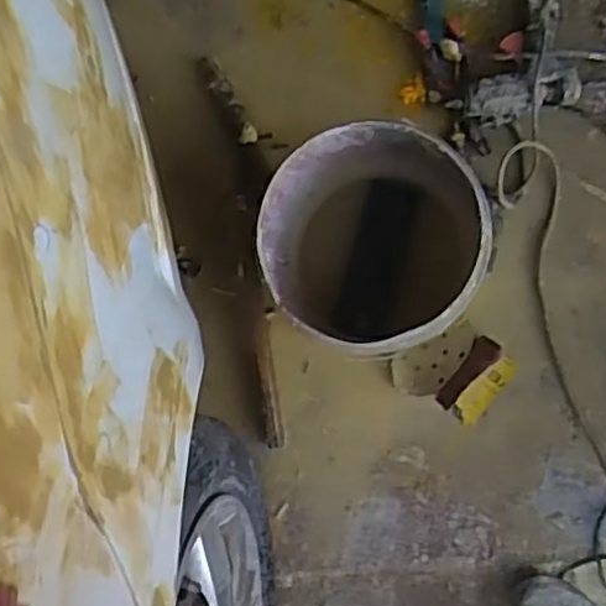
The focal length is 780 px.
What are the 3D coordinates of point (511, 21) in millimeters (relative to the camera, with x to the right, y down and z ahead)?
(300, -405, 1152)

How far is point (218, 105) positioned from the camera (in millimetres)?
1178

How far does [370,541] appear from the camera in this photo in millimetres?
1116

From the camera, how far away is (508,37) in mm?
1117

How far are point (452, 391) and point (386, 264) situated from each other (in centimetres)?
19.3

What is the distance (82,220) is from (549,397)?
748 millimetres

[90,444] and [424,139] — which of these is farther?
[424,139]

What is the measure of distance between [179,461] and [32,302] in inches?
8.50

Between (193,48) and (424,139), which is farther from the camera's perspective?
(193,48)

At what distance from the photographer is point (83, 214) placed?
1.894 feet

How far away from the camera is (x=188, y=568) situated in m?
0.788

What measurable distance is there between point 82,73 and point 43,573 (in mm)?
383

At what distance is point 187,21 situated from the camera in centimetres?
120.6

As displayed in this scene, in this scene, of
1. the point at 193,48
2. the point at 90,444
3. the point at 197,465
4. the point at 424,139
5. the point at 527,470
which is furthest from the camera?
the point at 193,48

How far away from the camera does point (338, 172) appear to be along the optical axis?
107.8 cm

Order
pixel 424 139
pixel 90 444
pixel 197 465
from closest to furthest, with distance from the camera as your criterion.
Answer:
pixel 90 444 → pixel 197 465 → pixel 424 139

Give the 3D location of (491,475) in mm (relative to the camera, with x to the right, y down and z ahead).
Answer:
(261, 239, 1082)

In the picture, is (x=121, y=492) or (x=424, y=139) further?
(x=424, y=139)

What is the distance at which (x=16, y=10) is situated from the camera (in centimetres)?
53.2

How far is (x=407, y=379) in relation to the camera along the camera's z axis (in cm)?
111.2

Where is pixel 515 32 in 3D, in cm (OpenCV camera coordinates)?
(29.8, -37.9, 112.2)

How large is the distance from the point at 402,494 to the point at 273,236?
16.49 inches

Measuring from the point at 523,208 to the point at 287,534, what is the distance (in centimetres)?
57.5
